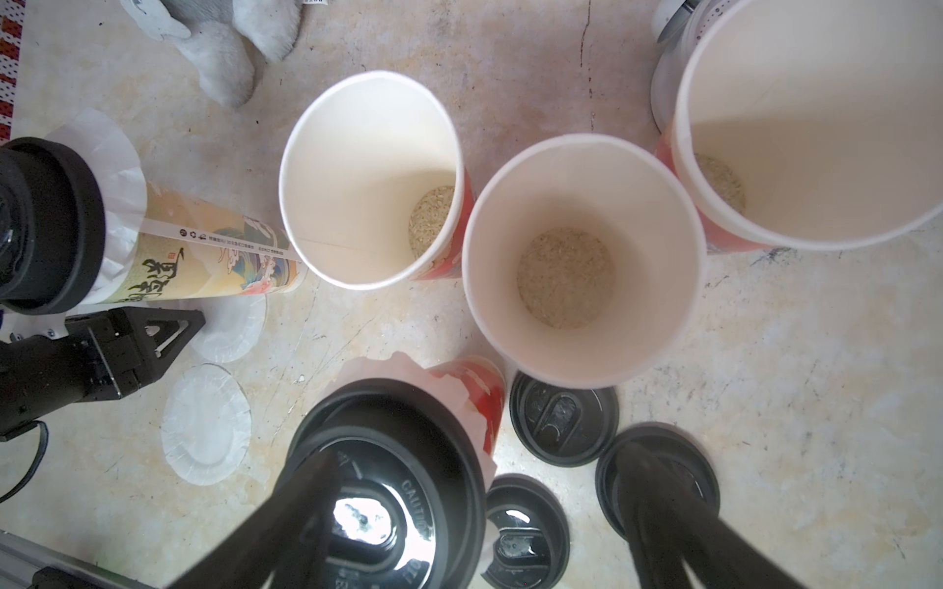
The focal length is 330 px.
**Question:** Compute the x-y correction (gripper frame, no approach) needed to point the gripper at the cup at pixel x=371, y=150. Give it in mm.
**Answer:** Shift 60 mm to the left and 70 mm up.

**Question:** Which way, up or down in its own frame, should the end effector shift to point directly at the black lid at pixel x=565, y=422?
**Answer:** The gripper should go down.

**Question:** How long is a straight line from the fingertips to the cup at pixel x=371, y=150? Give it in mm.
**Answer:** Something like 164 mm.

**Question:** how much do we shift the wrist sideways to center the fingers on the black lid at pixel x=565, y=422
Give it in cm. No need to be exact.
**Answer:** 7 cm to the right, approximately.

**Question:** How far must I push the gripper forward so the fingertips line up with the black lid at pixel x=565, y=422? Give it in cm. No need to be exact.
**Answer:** The black lid at pixel x=565, y=422 is 13 cm ahead.

